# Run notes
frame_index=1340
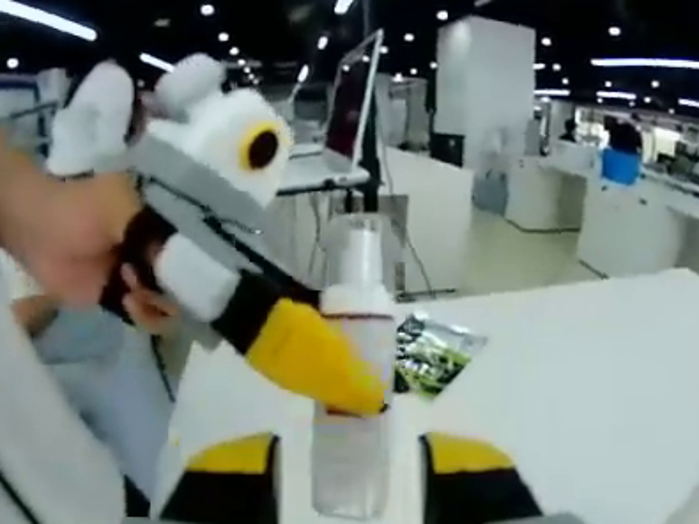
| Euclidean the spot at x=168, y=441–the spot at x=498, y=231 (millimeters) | 3560 |
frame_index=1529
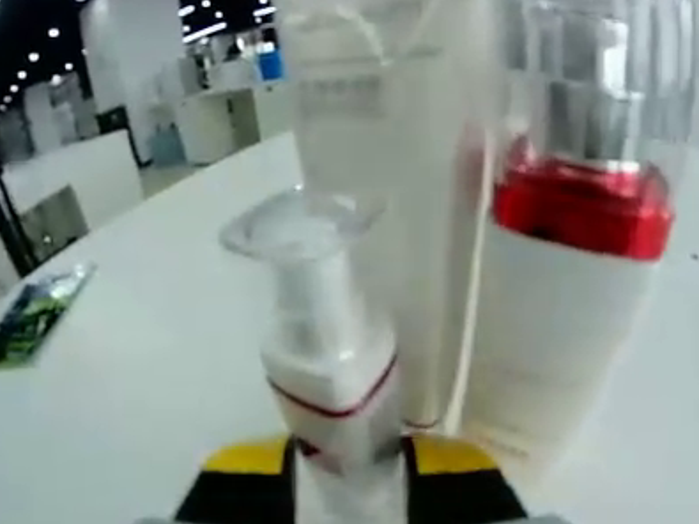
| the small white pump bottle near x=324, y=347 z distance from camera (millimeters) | 73 |
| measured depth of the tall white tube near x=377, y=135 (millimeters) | 74 |
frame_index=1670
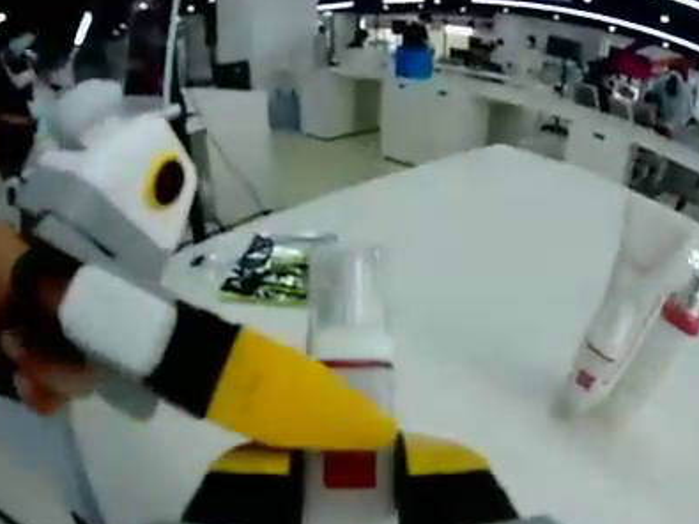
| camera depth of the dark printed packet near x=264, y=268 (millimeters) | 450 |
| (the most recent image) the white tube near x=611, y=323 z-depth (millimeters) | 213 |
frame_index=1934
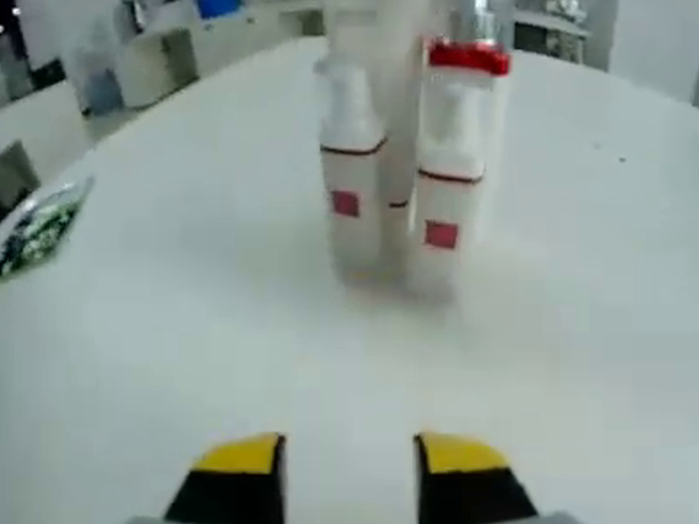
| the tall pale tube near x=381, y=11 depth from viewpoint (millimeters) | 142 |
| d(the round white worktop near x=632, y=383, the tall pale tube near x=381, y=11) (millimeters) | 225 |
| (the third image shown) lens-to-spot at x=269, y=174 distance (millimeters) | 2118 |
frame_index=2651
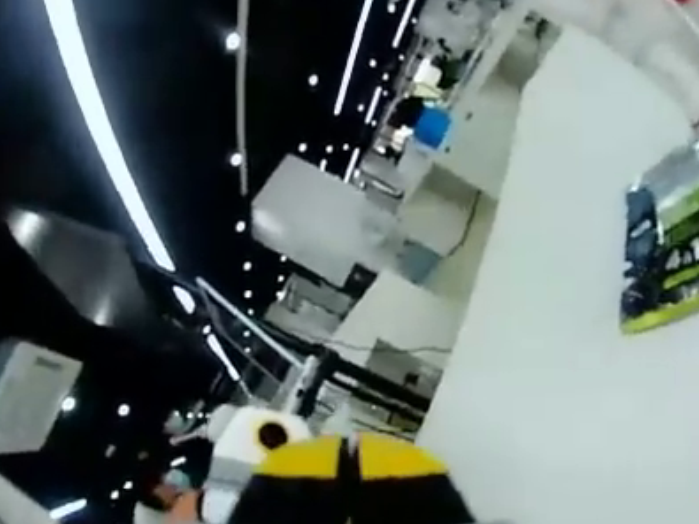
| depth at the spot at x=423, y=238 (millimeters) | 3745 |
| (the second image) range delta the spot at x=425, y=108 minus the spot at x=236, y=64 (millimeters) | -2748 |
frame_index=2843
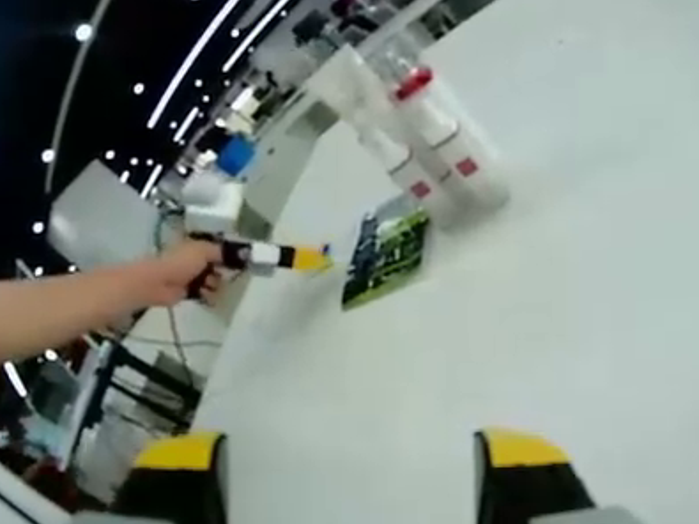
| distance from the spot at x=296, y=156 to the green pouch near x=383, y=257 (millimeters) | 2540 |
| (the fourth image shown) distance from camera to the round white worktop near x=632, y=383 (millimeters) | 147 |
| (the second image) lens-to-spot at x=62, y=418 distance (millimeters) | 167 |
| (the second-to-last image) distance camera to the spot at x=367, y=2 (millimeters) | 4141 |
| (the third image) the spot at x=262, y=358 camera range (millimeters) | 84 |
